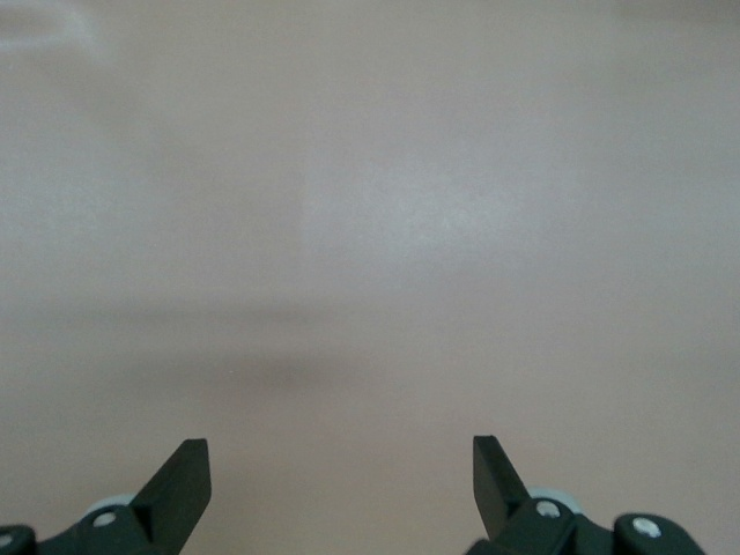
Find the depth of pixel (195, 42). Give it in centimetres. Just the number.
60.5

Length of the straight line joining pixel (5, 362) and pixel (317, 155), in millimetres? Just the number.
522

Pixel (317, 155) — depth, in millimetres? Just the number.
620

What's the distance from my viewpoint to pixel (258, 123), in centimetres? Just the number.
61.5

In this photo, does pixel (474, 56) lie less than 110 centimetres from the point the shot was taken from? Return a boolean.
True

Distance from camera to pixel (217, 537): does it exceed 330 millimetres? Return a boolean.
True

